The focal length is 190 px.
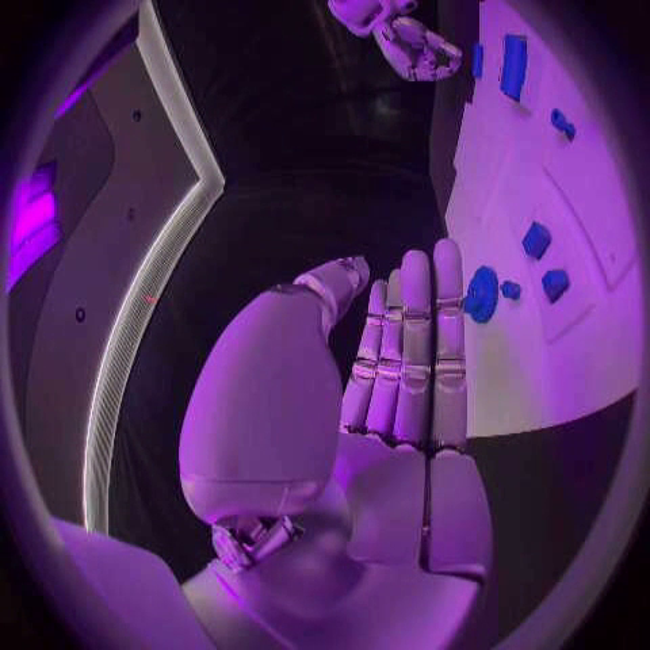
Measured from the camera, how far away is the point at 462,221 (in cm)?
26.1

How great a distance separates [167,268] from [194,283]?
1.525 ft

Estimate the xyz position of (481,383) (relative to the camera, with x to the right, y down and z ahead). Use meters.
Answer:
(0.201, 0.061, 0.182)

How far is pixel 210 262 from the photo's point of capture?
107.6 cm

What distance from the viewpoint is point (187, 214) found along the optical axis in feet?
4.140

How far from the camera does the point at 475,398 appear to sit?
191mm

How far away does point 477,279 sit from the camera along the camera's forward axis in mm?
187

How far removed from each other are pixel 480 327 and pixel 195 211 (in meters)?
1.984

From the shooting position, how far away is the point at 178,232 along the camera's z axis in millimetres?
1216

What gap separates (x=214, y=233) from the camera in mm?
1194

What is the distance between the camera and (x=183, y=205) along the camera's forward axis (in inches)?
48.27

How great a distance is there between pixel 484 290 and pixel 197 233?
6.108ft

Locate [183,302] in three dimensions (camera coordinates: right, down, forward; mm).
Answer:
(-984, -126, 1035)

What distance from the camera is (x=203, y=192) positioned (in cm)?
135.1

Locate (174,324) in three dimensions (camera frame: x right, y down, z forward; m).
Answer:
(-1.039, -0.006, 0.997)
